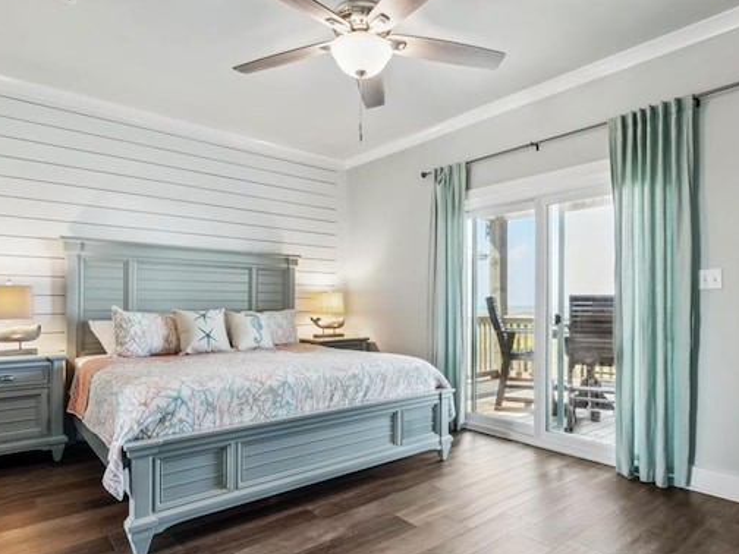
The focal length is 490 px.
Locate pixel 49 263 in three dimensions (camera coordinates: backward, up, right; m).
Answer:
(-3.91, 0.10, -2.50)

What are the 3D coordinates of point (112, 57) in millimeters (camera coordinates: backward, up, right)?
(-3410, 1480, -1737)

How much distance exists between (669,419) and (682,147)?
1.65 meters

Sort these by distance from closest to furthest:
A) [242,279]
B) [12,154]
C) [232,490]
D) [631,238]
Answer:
[232,490]
[631,238]
[12,154]
[242,279]

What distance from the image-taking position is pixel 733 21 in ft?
9.19

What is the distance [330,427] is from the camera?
293 centimetres

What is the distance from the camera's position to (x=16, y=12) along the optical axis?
2922mm

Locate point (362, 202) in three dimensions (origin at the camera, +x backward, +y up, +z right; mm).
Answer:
(-5592, 833, -68)

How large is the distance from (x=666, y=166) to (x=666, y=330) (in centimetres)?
101

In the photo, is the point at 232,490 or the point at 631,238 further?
the point at 631,238

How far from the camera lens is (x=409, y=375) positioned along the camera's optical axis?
11.0 ft

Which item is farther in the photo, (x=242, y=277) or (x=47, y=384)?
(x=242, y=277)

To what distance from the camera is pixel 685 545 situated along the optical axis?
2.22 meters

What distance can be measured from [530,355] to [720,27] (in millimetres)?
2482

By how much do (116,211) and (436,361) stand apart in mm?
3067

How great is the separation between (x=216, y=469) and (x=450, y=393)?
174 centimetres

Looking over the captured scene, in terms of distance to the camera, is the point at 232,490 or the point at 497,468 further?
the point at 497,468

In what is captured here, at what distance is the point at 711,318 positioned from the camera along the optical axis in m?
2.84

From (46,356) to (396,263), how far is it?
3.09m

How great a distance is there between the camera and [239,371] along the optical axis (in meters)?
2.76

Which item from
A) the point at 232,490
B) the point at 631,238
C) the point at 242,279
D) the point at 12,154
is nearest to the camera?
the point at 232,490

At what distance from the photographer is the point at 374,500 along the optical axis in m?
2.79

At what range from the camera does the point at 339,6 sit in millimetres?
2523
